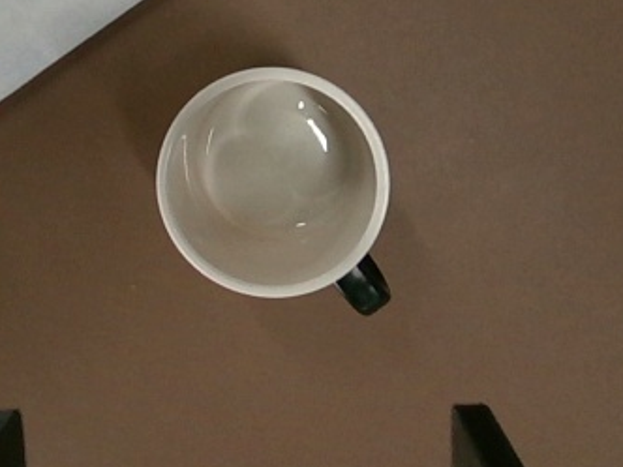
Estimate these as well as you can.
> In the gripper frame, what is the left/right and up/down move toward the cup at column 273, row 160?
Right by 0.5 centimeters, up by 3.1 centimeters.
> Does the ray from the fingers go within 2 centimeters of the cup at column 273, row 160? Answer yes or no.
No.
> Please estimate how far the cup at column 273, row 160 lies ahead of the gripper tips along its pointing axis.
22.0 centimeters.
